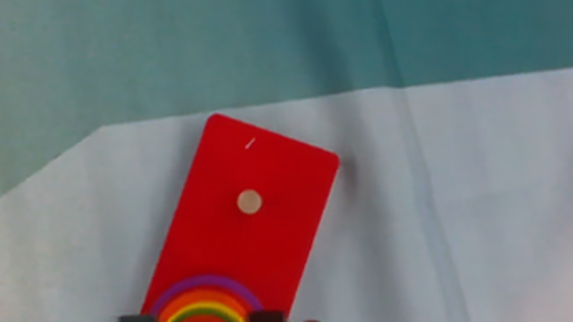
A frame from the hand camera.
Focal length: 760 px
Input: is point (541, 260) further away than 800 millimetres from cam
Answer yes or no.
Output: No
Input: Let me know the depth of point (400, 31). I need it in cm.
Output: Approximately 34.1 centimetres
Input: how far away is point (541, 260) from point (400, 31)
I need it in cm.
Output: Approximately 11.6 centimetres
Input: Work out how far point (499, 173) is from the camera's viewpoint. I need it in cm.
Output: Approximately 34.2 centimetres
